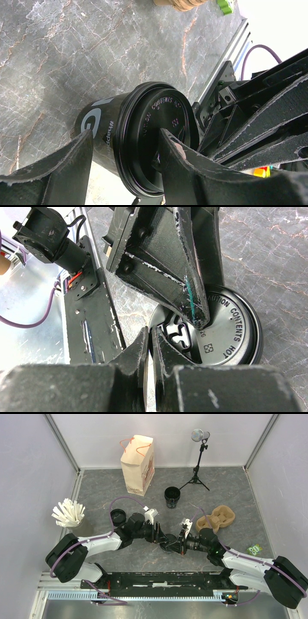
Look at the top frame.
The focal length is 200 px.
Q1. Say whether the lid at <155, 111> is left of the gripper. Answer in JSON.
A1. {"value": false}

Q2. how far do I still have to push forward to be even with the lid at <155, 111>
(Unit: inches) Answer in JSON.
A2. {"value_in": 0.3}

